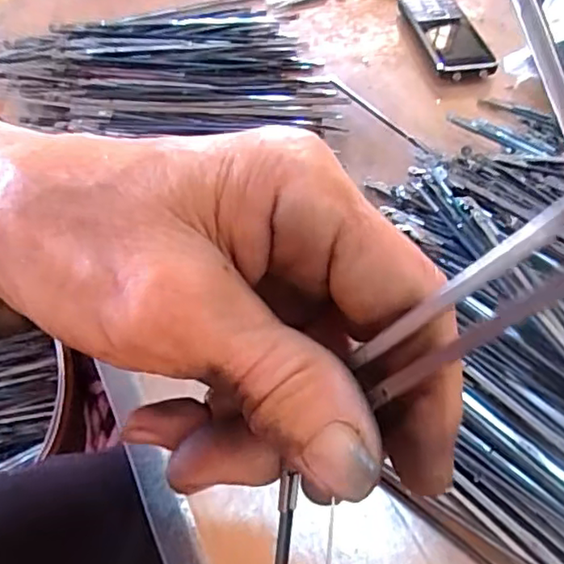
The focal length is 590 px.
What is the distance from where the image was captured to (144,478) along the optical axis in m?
0.293

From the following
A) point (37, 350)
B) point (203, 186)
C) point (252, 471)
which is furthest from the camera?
point (37, 350)

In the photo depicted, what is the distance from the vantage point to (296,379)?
12.9cm

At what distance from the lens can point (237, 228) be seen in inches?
5.00

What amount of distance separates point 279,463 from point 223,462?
0.014m

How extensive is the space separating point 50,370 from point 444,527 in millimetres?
785

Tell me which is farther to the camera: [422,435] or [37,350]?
[37,350]

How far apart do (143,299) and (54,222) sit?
0.026 meters

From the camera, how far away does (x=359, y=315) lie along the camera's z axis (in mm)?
133

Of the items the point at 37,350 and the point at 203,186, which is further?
the point at 37,350

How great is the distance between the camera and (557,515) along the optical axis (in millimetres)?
266

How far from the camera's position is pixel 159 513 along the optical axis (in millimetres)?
283

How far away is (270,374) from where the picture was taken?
0.128 metres

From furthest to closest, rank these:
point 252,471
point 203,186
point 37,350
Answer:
point 37,350 → point 252,471 → point 203,186

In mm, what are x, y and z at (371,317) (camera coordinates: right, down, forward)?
(21, 8, 132)

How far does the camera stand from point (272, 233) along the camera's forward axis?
12.7 centimetres

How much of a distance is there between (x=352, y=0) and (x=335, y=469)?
52.2 centimetres

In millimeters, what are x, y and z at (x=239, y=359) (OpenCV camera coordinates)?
(-8, 16, 127)

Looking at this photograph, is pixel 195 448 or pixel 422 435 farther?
pixel 195 448

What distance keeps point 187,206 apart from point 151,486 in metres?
0.202

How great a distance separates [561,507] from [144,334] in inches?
9.06

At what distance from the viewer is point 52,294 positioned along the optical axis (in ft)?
0.421

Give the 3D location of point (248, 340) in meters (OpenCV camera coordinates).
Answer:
(-0.006, 0.012, 0.129)
